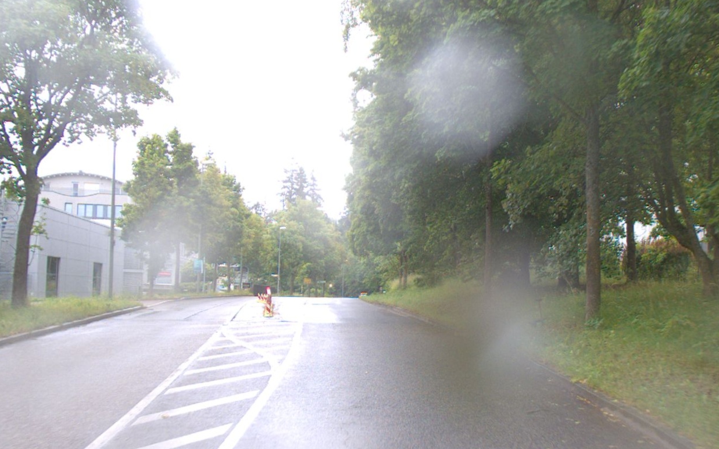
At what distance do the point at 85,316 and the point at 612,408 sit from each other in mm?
18009

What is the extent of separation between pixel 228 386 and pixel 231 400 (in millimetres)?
1179

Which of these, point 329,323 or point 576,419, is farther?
point 329,323

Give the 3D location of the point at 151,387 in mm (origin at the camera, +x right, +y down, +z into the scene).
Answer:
(-2485, 1862, 11321)

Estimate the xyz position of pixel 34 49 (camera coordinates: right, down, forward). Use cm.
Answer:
(-850, -435, 2523)

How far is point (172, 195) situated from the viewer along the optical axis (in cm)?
4959

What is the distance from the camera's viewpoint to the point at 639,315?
1739 centimetres

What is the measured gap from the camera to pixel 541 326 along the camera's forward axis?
719 inches

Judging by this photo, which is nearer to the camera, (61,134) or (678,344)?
(678,344)

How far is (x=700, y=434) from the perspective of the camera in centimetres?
768

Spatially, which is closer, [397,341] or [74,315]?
[397,341]

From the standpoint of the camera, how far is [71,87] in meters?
27.5

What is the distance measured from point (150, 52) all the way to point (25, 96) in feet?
12.7

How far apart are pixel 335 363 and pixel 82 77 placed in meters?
14.5

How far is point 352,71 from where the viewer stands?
94.1ft

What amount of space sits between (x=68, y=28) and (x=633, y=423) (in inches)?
713

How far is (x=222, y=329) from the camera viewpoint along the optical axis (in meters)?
21.4

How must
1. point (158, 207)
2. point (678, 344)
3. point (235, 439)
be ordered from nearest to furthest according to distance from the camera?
point (235, 439), point (678, 344), point (158, 207)

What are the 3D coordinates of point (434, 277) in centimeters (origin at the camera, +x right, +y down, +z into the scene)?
(387, 261, 4842)

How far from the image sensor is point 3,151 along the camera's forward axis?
2451 cm

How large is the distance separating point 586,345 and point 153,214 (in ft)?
124

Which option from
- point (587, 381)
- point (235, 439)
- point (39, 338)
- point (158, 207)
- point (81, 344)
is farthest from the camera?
point (158, 207)

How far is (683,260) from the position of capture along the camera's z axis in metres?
41.4
